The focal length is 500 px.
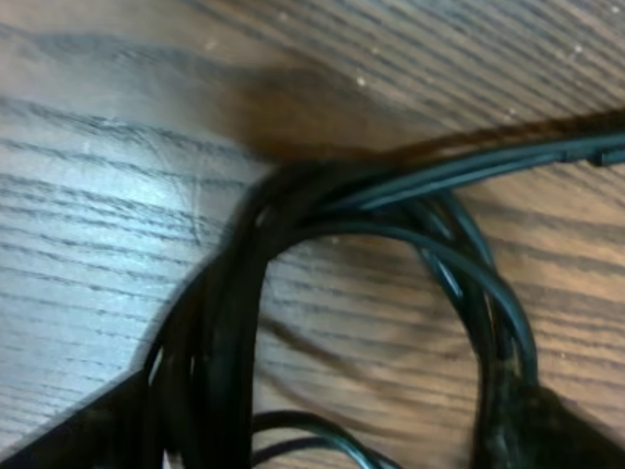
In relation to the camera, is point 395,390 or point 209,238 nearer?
point 209,238

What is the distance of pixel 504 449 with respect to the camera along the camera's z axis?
8.8cm

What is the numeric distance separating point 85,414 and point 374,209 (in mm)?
72

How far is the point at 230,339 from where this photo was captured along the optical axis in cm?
8.9

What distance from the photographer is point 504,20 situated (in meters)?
0.103

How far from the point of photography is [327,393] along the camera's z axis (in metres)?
0.159

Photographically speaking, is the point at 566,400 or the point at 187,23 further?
the point at 566,400

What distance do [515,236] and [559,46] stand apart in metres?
0.050

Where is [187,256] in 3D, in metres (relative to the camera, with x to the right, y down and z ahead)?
(-0.032, 0.006, 0.129)

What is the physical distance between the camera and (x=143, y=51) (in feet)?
0.335

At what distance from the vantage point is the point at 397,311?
0.470 feet

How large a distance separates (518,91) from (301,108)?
50 millimetres

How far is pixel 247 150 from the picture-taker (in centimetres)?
11.5

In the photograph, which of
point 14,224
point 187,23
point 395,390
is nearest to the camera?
point 187,23

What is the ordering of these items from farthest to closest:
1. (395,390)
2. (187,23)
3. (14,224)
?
(395,390) → (14,224) → (187,23)

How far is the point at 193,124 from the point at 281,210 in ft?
0.089

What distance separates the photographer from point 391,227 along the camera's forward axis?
118mm

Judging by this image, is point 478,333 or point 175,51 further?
point 478,333

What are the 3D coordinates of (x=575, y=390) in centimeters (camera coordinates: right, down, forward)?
(9.0, 5.3, 16.7)

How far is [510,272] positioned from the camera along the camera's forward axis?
5.46 inches

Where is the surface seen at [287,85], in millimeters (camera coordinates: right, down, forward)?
(-5, -32, 108)

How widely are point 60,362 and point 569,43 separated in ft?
0.509

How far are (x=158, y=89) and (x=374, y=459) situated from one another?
13.8 centimetres
